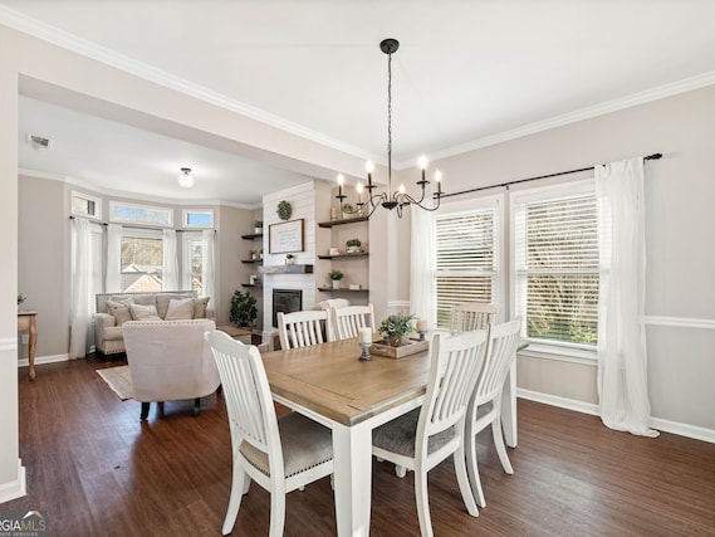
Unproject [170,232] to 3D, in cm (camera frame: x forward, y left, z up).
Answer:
(694, 372, 73)

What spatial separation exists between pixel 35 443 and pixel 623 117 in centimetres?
546

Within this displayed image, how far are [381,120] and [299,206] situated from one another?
283 centimetres

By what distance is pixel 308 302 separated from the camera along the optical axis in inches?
219

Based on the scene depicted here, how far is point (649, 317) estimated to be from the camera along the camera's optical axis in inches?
108

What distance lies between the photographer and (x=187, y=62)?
2.43 metres

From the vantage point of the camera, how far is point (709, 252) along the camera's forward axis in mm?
2501

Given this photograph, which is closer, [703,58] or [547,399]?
[703,58]

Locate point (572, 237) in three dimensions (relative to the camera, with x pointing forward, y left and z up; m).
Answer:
(3.18, -2.06, 0.30)

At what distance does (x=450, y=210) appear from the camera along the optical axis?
4031 mm

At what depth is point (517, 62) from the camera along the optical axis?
2.37m

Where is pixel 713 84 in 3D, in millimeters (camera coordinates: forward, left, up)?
(2501, -2721, 1403)

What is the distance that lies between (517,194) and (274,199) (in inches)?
170

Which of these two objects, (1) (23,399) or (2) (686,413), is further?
(1) (23,399)

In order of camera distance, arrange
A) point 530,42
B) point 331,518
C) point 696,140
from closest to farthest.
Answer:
point 331,518, point 530,42, point 696,140

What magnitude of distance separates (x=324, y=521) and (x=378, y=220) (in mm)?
3411

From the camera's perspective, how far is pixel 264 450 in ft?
4.91

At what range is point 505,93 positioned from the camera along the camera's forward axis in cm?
279

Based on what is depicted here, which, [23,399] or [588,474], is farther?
[23,399]

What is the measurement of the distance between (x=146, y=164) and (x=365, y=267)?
334 cm

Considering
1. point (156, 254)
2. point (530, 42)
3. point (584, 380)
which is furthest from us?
point (156, 254)

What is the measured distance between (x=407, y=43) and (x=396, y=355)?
2.02m

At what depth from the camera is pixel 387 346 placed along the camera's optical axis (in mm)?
2272
